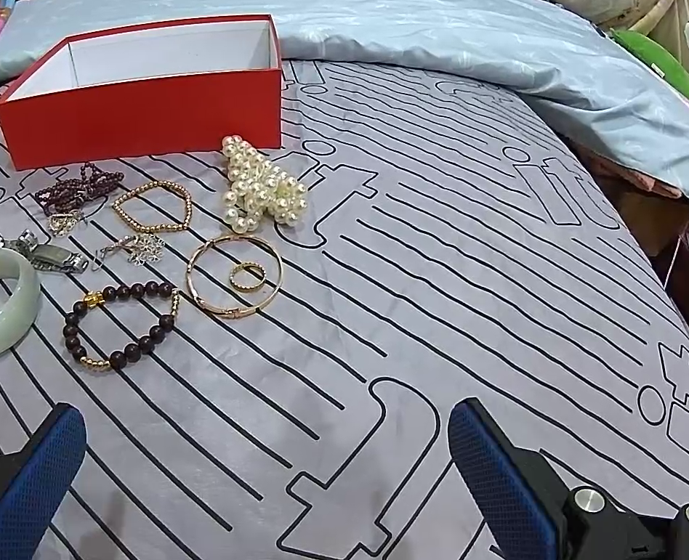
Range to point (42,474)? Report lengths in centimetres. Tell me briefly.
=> The depth is 7.4 cm.
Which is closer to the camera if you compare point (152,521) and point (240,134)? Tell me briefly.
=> point (152,521)
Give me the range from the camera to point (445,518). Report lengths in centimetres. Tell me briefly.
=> I'd say 16.8 cm.
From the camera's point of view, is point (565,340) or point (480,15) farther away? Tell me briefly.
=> It's point (480,15).
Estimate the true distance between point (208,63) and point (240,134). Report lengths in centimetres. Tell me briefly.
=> Roughly 18.2 cm.
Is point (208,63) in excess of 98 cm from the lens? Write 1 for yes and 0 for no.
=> 0
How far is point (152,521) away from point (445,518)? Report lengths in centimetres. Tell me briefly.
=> Estimated: 12.1 cm.
